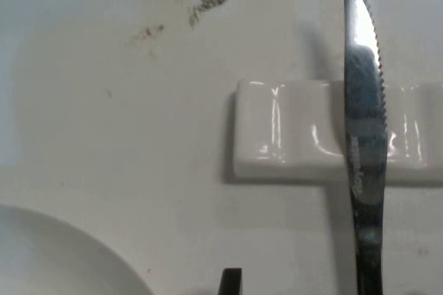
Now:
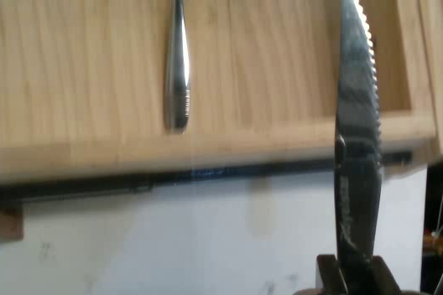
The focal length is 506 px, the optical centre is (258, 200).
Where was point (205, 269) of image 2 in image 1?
out of view
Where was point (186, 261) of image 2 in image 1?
out of view
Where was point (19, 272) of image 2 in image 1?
out of view
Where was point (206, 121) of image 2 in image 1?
out of view
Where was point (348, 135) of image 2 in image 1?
moved
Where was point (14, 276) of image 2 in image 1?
out of view
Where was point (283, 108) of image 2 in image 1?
out of view
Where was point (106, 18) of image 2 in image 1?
out of view
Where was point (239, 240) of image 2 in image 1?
out of view
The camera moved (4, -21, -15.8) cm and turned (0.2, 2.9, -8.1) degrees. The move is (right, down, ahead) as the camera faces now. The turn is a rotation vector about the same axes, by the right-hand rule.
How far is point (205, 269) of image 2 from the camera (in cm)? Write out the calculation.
In image 1: out of view, so can't triangulate
Depth ≈ 41.4 cm
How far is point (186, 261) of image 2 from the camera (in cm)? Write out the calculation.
In image 1: out of view, so can't triangulate
Depth ≈ 41.3 cm
